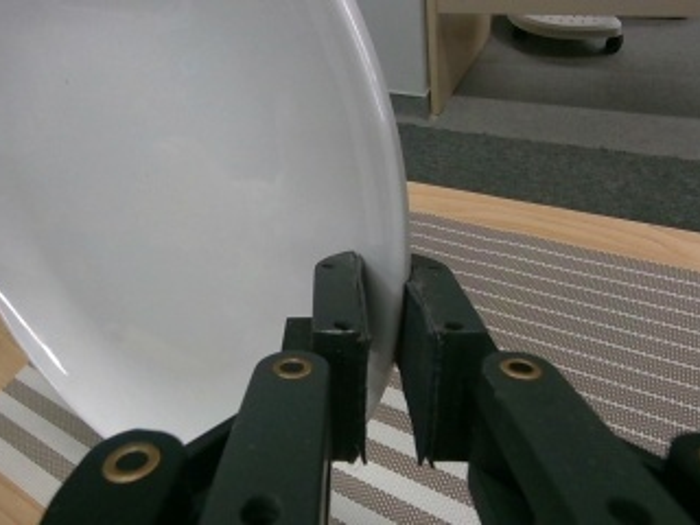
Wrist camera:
The vector from the plate @ (158, 187) to the point at (158, 329) has a length of 2.1 inches.
The estimated depth of the plate @ (158, 187) from the camera is 6.2 inches.
The distance from the camera to the point at (187, 101) is 5.2 inches.
The distance between the lens and the point at (499, 381) is 2.6 inches.
Seen from the camera, of the point at (580, 108) and the point at (158, 329) the further one is the point at (580, 108).
The depth of the point at (224, 342) is 6.3 inches.
